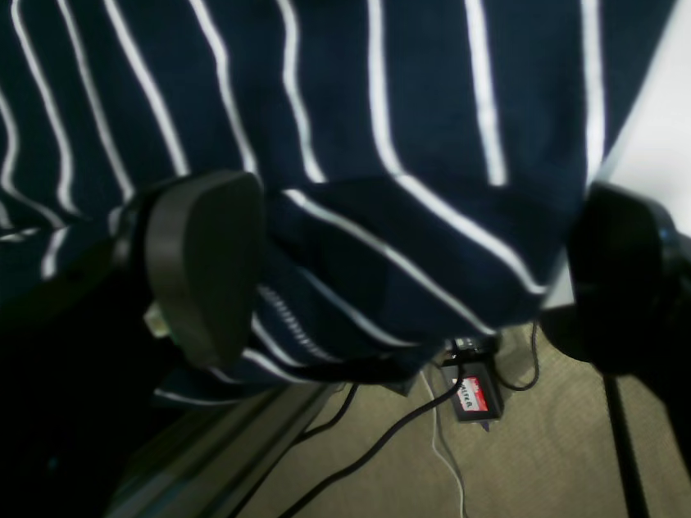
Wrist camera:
Operator: Distance of the surface at (538, 199) relative to the surface at (347, 142)?
1) 0.06 m
2) 0.10 m
Robot: 1) 0.06 m
Operator: Where along the depth axis is the surface at (184, 109), counting from the camera?
1) 0.28 m
2) 0.10 m
3) 0.16 m
Robot: 3) 0.16 m
Operator: Could you check which is nearer to the camera, the surface at (283, 247) or the surface at (306, 468)?
1) the surface at (306, 468)
2) the surface at (283, 247)
Robot: 2) the surface at (283, 247)
